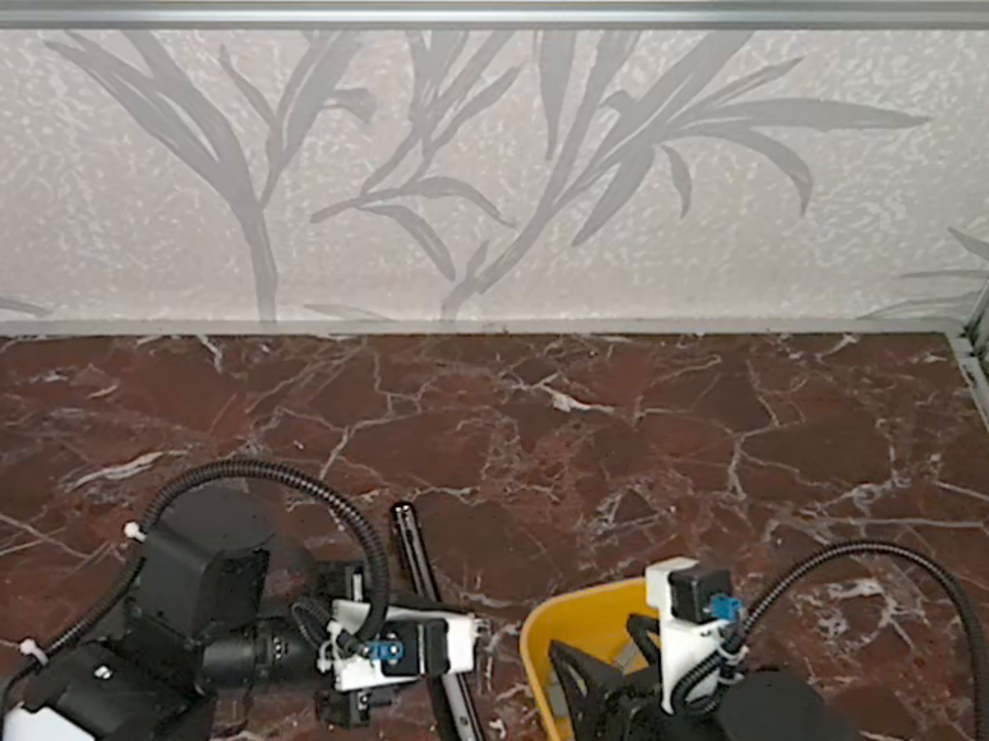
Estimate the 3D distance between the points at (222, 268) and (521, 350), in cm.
34.0
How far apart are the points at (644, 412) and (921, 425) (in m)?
0.288
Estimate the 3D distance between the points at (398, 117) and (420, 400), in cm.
29.0
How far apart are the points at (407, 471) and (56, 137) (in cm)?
47.3
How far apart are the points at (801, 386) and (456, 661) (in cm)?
72.1
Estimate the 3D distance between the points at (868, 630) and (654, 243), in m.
0.457
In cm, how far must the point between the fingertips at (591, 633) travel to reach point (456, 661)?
22.0
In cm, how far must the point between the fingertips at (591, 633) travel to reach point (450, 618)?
22.1
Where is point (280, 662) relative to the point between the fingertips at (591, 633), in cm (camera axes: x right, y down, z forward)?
-20.8, -1.2, -15.7
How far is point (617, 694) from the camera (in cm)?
71.8
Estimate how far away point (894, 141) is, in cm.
110.8
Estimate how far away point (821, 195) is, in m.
1.164
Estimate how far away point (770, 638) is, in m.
1.001
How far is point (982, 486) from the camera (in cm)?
111.9
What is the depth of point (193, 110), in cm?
106.6
